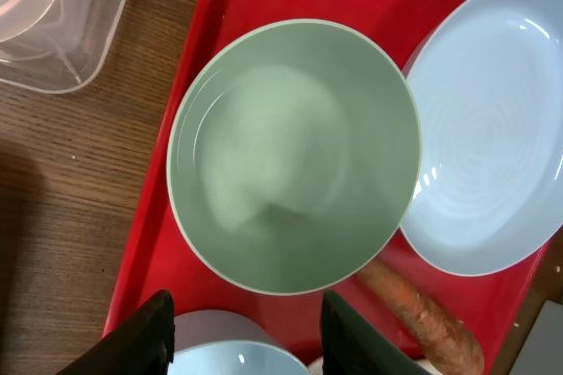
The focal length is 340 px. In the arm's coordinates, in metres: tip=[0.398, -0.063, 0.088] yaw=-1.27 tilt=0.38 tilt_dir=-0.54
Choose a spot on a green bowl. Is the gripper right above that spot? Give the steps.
Green bowl: at (294, 147)
Going straight down, the gripper lands at: (207, 235)
Error right in the image: about 0.054 m
Error up in the image: about 0.037 m
Image right, in the arm's axes = (cos(yaw), sin(yaw)) = (cos(-1.27), sin(-1.27)) = (0.296, -0.955)
Image up, in the arm's axes = (-sin(yaw), cos(yaw)) = (0.955, 0.296)
Move = error right * image right + error up * image up = 0.054 * (0.296, -0.955) + 0.037 * (0.955, 0.296) = (0.051, -0.041) m
Target = tip + move = (0.398, -0.063) + (0.051, -0.041) = (0.449, -0.104) m
Distance to move = sqrt(0.051^2 + (-0.041)^2) = 0.065 m
Lined up (within 0.02 m)? 0.065 >= 0.02, so no
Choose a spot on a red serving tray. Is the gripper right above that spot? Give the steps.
Red serving tray: at (162, 266)
Going straight down, the gripper lands at: (207, 235)
Error right in the image: about -0.020 m
Error up in the image: about -0.028 m
Image right, in the arm's axes = (cos(yaw), sin(yaw)) = (cos(-1.27), sin(-1.27)) = (0.296, -0.955)
Image up, in the arm's axes = (-sin(yaw), cos(yaw)) = (0.955, 0.296)
Move = error right * image right + error up * image up = -0.020 * (0.296, -0.955) + (-0.028) * (0.955, 0.296) = (-0.033, 0.011) m
Target = tip + move = (0.398, -0.063) + (-0.033, 0.011) = (0.365, -0.052) m
Distance to move = sqrt((-0.033)^2 + 0.011^2) = 0.035 m
Lined up (within 0.02 m)? 0.035 >= 0.02, so no
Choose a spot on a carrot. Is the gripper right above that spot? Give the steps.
Carrot: at (447, 342)
Going straight down, the gripper lands at: (207, 235)
Error right in the image: about 0.160 m
Error up in the image: about -0.094 m
Image right, in the arm's axes = (cos(yaw), sin(yaw)) = (cos(-1.27), sin(-1.27)) = (0.296, -0.955)
Image up, in the arm's axes = (-sin(yaw), cos(yaw)) = (0.955, 0.296)
Move = error right * image right + error up * image up = 0.160 * (0.296, -0.955) + (-0.094) * (0.955, 0.296) = (-0.042, -0.181) m
Target = tip + move = (0.398, -0.063) + (-0.042, -0.181) = (0.356, -0.244) m
Distance to move = sqrt((-0.042)^2 + (-0.181)^2) = 0.186 m
Lined up (within 0.02 m)? 0.186 >= 0.02, so no
